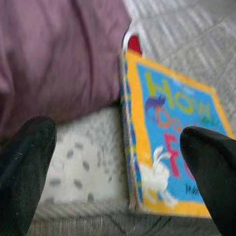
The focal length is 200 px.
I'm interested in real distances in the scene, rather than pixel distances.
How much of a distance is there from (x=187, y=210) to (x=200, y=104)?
0.153m

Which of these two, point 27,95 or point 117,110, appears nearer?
point 27,95

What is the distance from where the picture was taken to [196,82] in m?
0.297

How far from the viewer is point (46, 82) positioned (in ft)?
0.384

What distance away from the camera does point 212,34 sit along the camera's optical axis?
546 millimetres

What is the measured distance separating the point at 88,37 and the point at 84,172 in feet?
0.361

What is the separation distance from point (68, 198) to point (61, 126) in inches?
2.45

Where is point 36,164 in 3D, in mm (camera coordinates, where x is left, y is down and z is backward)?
(30, 17, -72)

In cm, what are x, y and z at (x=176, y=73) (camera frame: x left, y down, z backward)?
(-8.1, -6.2, -28.2)

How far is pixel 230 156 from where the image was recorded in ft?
0.223

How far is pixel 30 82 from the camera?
0.106 meters

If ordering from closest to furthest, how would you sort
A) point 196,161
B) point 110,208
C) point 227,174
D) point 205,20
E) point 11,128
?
point 227,174 → point 196,161 → point 11,128 → point 110,208 → point 205,20

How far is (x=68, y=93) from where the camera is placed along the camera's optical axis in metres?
0.142

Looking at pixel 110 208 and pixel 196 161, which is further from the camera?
pixel 110 208

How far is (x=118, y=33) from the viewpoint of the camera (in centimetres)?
26.6

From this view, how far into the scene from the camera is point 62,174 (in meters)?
0.152

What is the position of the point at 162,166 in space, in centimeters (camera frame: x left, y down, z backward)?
(-3.8, 4.2, -17.2)

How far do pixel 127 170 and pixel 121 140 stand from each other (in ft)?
0.126

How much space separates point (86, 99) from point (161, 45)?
0.258 meters

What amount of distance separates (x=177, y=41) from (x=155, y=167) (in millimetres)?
331

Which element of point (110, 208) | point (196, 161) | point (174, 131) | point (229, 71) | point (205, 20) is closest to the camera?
point (196, 161)

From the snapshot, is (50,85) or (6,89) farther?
(50,85)

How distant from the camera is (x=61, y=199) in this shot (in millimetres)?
140
